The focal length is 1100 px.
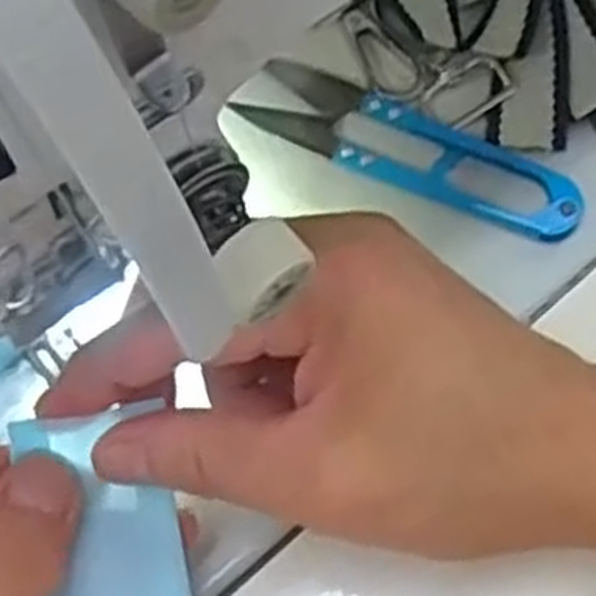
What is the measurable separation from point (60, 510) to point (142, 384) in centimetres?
3.6

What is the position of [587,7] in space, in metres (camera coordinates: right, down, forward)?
(0.094, -0.094, 0.346)

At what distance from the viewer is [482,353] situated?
0.257m

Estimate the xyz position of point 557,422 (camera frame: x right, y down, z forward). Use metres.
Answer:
(0.062, 0.030, 0.261)

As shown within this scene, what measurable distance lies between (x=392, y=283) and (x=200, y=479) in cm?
6.6

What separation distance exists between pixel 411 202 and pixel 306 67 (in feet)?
0.205

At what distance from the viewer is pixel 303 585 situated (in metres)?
0.312

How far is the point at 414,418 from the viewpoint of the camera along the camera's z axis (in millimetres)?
251

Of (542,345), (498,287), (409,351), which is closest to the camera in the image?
(409,351)

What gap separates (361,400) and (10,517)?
0.285 feet

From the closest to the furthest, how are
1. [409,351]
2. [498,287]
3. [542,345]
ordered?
[409,351] < [542,345] < [498,287]

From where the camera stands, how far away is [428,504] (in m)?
0.255

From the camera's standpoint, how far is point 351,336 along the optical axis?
9.69 inches

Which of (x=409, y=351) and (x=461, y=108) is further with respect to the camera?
(x=461, y=108)

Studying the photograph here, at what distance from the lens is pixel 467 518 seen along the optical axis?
0.841 ft

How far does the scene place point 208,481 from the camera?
0.266m

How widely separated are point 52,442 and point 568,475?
0.127 meters

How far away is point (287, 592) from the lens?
31.2cm

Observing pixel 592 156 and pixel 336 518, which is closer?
pixel 336 518

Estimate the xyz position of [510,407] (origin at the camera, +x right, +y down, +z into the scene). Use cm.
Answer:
(5.0, 2.6, 25.7)

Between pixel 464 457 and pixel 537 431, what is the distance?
0.063 ft

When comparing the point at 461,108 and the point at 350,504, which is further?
the point at 461,108

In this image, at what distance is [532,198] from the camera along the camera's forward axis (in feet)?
1.120
